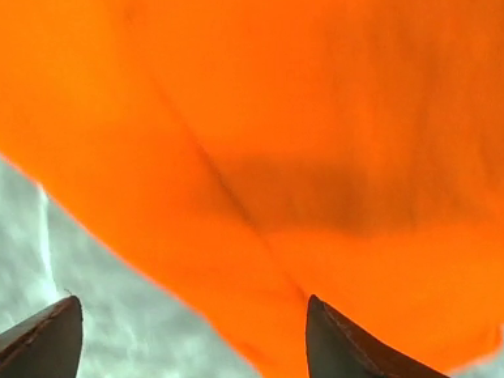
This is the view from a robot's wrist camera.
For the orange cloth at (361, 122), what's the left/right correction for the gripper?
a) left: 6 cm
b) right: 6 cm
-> b) right: 6 cm
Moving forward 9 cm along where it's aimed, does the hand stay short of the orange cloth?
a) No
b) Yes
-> a) No
